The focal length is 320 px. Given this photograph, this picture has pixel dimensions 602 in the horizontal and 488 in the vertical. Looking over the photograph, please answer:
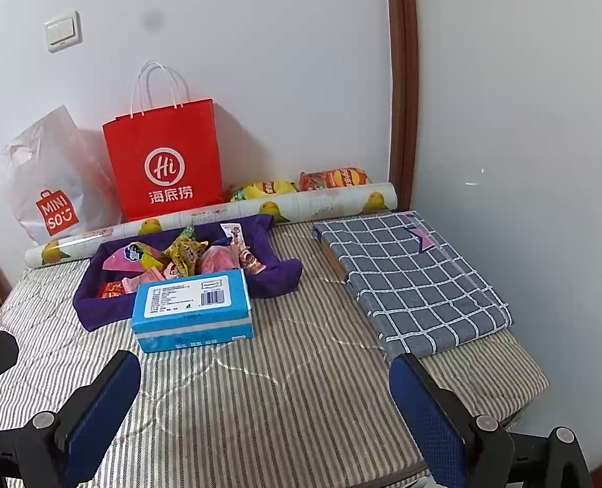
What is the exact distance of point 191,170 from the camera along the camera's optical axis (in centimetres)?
61.8

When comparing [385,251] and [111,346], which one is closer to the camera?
[111,346]

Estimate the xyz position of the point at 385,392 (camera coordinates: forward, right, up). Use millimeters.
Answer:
(332, 102, -169)

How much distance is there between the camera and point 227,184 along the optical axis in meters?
0.773

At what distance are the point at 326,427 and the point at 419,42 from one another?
2.683 ft

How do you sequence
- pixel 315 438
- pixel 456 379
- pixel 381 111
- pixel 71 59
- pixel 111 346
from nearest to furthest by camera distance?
pixel 315 438 → pixel 456 379 → pixel 111 346 → pixel 71 59 → pixel 381 111

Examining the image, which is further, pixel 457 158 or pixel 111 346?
pixel 457 158

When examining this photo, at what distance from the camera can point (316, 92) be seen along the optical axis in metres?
0.715

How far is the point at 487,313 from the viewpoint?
407 millimetres

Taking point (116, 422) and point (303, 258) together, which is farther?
point (303, 258)

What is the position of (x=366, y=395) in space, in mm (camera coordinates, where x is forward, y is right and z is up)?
(330, 79, -171)

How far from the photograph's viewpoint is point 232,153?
0.740m

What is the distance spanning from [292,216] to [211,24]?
0.479 meters

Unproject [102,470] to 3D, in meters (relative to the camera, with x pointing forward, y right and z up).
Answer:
(0.223, -0.204, -0.239)

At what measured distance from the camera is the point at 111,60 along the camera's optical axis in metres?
0.533

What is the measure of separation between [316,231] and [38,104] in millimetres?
732

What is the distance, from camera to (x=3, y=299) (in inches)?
27.07

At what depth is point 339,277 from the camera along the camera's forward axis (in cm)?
52.7

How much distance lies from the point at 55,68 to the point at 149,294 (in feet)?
1.998

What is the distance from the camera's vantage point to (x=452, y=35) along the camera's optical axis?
0.516 meters

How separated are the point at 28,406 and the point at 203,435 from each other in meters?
0.262

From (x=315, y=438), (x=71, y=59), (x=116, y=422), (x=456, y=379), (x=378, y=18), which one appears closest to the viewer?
(x=116, y=422)

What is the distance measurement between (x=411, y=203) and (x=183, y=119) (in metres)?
0.635
